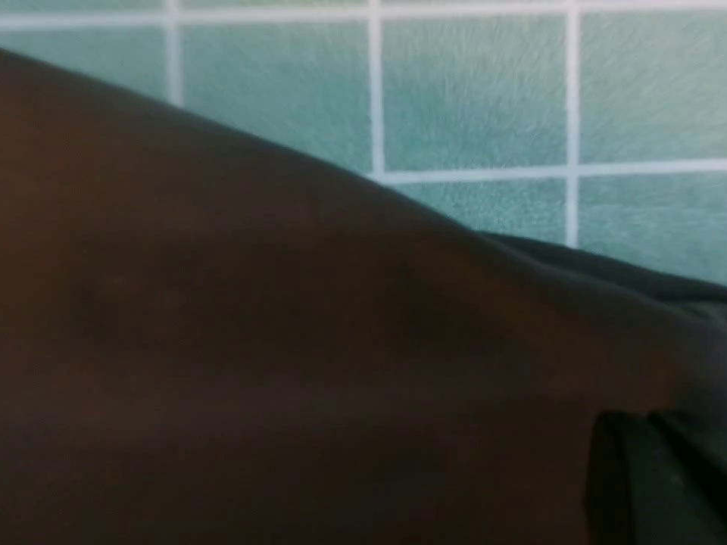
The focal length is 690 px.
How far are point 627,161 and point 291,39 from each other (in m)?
0.08

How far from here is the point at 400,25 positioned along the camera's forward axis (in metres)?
0.15

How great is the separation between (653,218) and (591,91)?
32mm

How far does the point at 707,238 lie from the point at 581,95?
0.144ft

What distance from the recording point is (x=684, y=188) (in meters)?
0.15

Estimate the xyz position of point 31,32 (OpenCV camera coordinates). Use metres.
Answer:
(-0.075, -0.054, 0.160)

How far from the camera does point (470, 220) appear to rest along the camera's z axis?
15.9cm

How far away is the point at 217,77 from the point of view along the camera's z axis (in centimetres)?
15.9

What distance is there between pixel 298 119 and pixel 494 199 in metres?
0.05

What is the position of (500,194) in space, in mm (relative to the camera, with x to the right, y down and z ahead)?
(32, -18, 158)

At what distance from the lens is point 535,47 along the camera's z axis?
0.15 m

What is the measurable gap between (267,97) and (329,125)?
1.5 centimetres

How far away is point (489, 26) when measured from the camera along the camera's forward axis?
15.5cm

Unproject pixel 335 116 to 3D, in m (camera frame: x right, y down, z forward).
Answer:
(-0.006, -0.036, 0.158)

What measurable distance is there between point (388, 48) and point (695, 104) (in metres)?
0.07

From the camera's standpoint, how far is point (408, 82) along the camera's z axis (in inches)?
6.17

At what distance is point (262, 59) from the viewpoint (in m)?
0.16

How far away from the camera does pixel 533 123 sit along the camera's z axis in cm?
15.6
